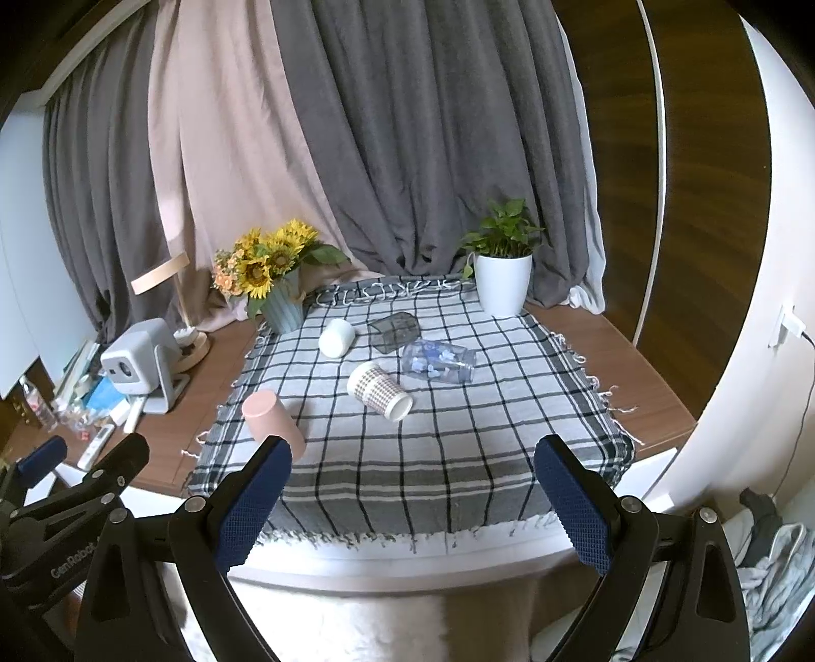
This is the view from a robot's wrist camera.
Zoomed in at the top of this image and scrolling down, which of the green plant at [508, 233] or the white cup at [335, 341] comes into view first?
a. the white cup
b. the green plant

b. the green plant

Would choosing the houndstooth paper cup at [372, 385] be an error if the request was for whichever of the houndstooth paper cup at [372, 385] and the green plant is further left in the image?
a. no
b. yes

a. no

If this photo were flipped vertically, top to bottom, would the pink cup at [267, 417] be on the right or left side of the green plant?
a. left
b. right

a. left

